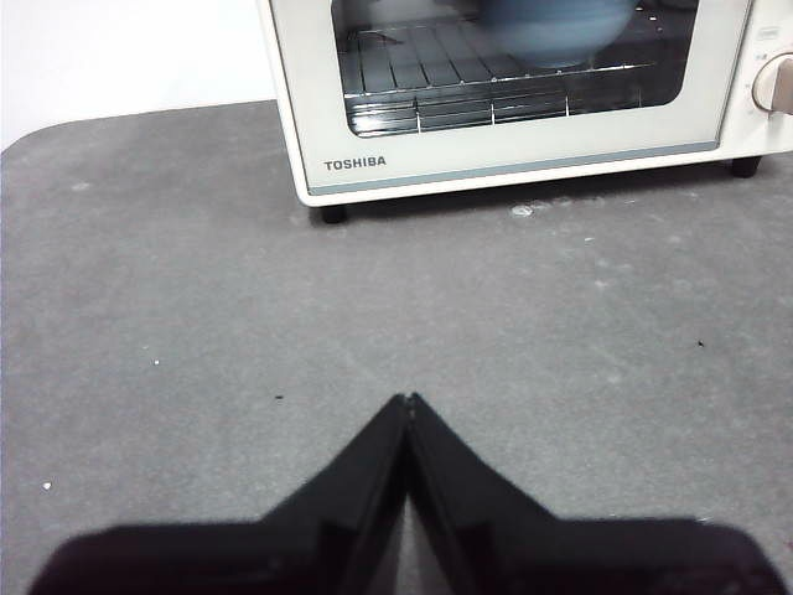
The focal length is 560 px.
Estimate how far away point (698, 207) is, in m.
0.40
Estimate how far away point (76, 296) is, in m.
0.37
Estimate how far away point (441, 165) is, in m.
0.39
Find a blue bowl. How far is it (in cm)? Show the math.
Position in the image: (552, 34)
Edges: (490, 34), (620, 34)
Size in pixels = 620 - 490 = 130 px
True size ≈ 8.4 cm
Distance = focal length · true size / size in pixels = 560 · 8.4 / 130 = 36.2 cm
